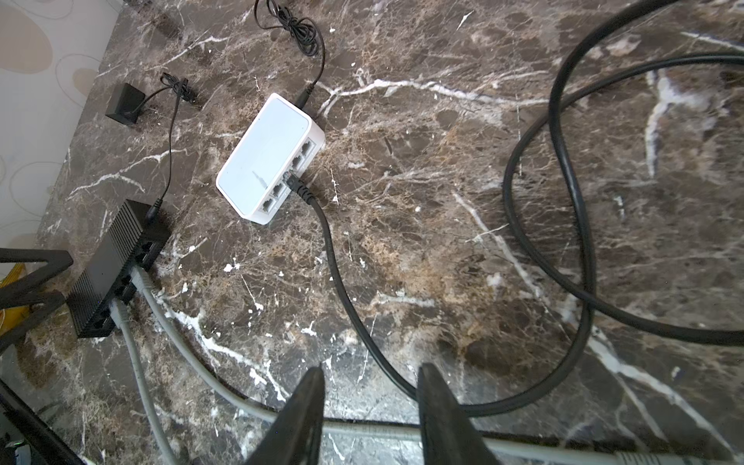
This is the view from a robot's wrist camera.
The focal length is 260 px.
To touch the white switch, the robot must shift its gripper 9.0 cm to the left, 3.6 cm up and 17.8 cm forward.
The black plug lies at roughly 22.6 cm from the camera.
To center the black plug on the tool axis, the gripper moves 6.3 cm to the left and 1.8 cm up.
